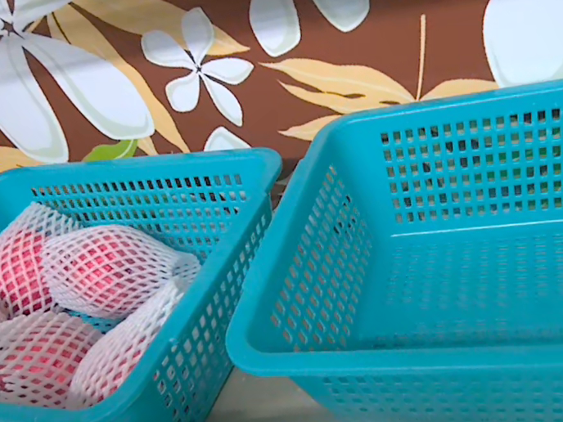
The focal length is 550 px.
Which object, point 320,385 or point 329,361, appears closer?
point 329,361

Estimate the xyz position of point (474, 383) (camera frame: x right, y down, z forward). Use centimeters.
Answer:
(10.2, 8.4, 26.9)

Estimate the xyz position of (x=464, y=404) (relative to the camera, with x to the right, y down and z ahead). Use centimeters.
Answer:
(10.4, 10.2, 29.0)

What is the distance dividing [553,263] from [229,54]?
0.316 metres

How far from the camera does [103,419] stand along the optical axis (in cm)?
30.2

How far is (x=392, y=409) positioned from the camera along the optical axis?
0.317 meters

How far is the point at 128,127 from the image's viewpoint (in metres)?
0.600

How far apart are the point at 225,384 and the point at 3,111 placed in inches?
14.88

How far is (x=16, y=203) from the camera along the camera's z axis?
24.85 inches

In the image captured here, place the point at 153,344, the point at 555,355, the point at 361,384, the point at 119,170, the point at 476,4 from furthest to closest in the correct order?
the point at 119,170
the point at 476,4
the point at 153,344
the point at 361,384
the point at 555,355

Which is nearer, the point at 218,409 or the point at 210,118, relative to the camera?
the point at 218,409

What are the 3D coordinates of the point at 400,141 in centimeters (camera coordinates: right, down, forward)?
(10.2, -5.1, 46.4)

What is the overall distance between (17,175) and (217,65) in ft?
0.799

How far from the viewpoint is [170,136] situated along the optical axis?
58.7 centimetres

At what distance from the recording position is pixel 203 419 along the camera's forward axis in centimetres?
40.9

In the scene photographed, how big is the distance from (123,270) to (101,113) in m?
0.169

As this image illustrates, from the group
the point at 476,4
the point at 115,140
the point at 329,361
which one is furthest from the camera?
the point at 115,140

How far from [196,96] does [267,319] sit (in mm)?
271

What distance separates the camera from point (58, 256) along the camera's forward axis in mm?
525

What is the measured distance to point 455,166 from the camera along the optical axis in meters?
0.455

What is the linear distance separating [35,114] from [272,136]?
251 millimetres

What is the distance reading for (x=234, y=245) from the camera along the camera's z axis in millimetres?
394

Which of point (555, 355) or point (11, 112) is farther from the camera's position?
point (11, 112)
